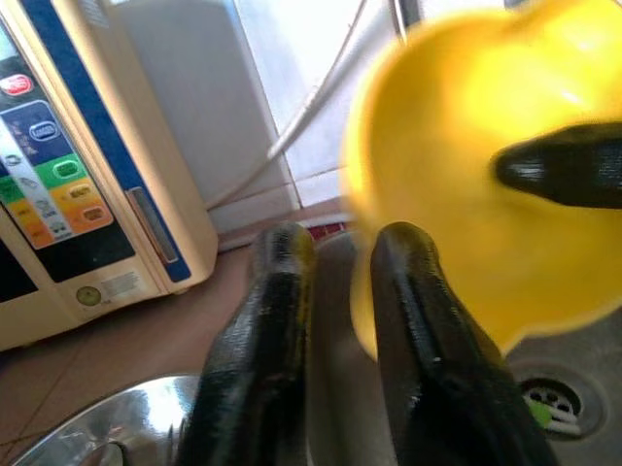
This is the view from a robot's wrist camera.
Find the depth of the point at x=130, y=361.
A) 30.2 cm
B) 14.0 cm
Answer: A
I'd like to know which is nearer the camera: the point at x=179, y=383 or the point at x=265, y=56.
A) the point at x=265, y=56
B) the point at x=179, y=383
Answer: B
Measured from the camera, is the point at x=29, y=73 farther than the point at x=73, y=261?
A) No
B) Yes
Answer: A
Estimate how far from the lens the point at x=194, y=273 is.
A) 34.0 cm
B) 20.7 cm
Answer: A
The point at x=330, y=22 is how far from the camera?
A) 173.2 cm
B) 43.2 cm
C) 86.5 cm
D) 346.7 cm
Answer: B
